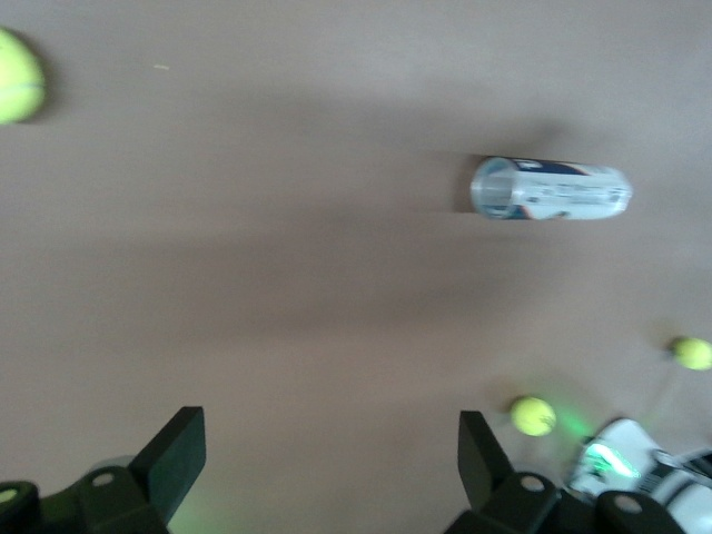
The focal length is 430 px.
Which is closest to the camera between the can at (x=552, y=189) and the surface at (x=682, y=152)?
The can at (x=552, y=189) is closest.
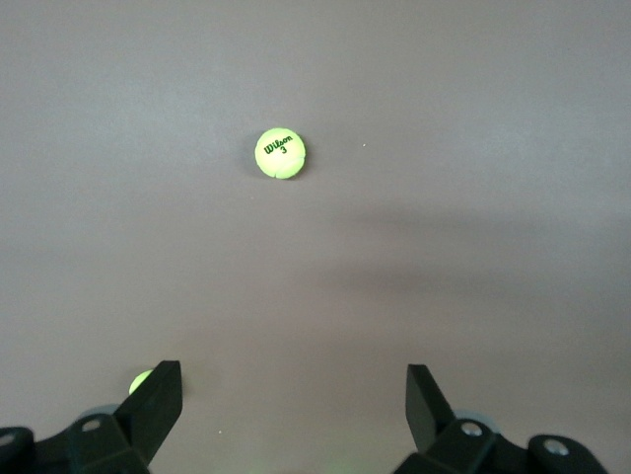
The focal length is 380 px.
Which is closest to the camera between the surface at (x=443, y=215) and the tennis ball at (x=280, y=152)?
The tennis ball at (x=280, y=152) is closest.
